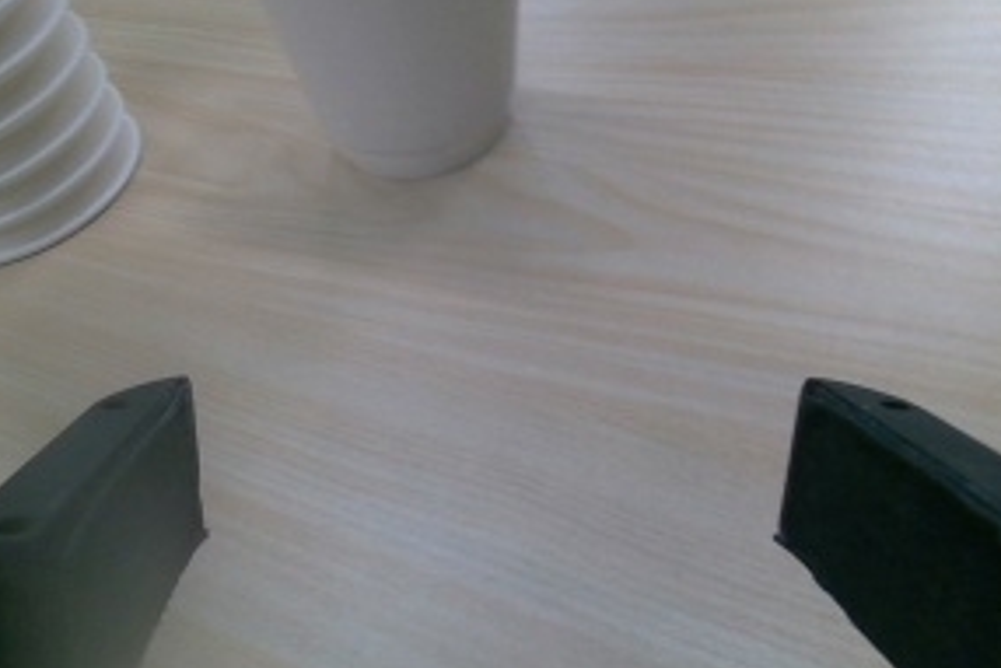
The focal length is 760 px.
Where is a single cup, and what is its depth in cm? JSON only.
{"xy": [411, 47], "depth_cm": 19.6}
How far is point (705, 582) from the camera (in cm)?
14.9
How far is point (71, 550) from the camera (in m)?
0.067
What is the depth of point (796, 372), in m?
0.174
